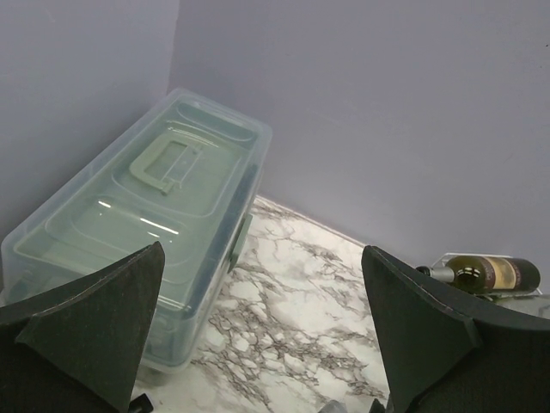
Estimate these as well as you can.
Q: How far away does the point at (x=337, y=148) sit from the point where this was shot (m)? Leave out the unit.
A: 0.685
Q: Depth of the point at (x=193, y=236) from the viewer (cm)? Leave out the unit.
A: 37.9
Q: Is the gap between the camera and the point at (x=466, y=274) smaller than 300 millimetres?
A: No.
